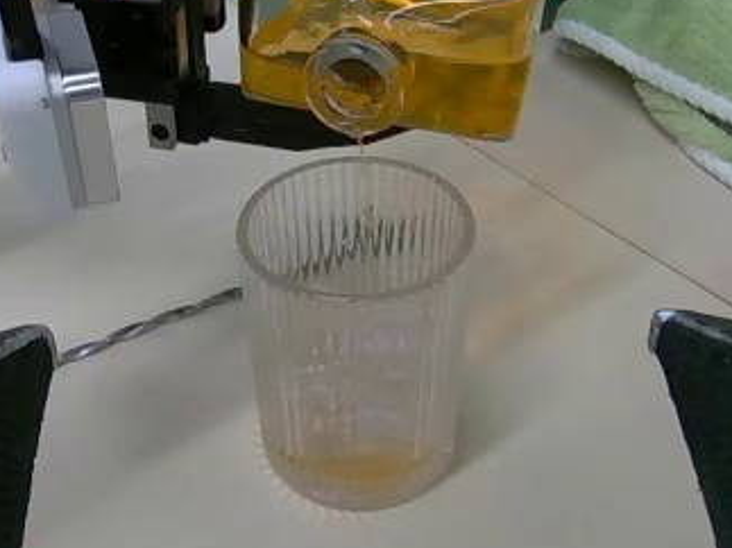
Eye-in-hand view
Prompt: I want to know how far the surface at (x=712, y=107) is from the camera.
Response: approximately 43.6cm

Prompt: The surface at (x=429, y=352) — depth?
Response: approximately 24.8cm

Prompt: At what distance from the camera does the surface at (x=606, y=55) appear?
Response: approximately 47.7cm

